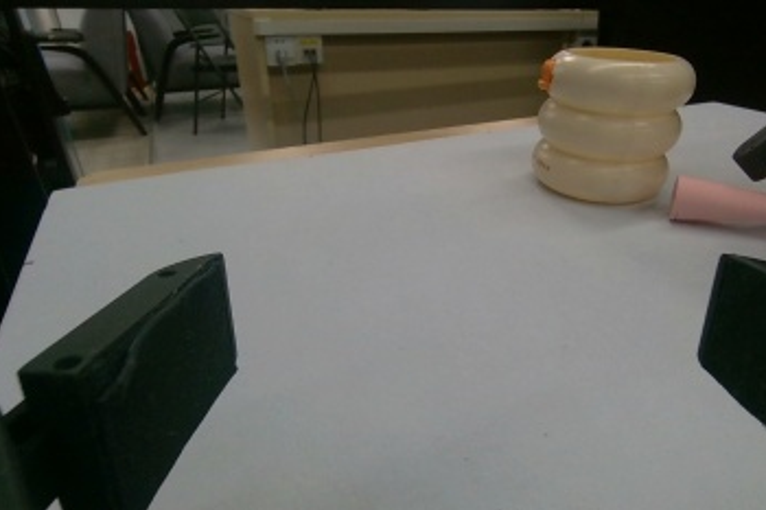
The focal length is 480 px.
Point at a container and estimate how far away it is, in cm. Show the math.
Pixel: (609, 125)
Endpoints: (540, 119), (679, 132)
Size in the image = sqrt((679 - 540)^2 + (132 - 119)^2) = 140 px
Real size ≈ 9.7 cm
Distance = focal length * real size / size in the image = 480 * 9.7 / 140 = 33.3 cm
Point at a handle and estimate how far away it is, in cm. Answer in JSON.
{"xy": [760, 204], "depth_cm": 31.2}
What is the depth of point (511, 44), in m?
1.745
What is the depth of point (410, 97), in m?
1.684
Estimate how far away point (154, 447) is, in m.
0.067
